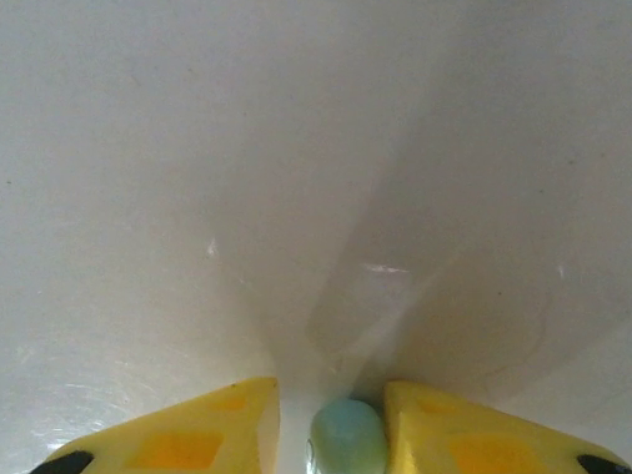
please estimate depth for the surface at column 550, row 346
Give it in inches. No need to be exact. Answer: 3 inches
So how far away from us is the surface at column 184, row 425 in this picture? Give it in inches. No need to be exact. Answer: 3 inches
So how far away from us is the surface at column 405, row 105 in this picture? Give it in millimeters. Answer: 61 millimeters
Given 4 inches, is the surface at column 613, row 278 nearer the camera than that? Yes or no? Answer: yes
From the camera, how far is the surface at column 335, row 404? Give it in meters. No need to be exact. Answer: 0.09 meters
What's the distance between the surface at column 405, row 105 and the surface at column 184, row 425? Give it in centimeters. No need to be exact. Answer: 5 centimeters
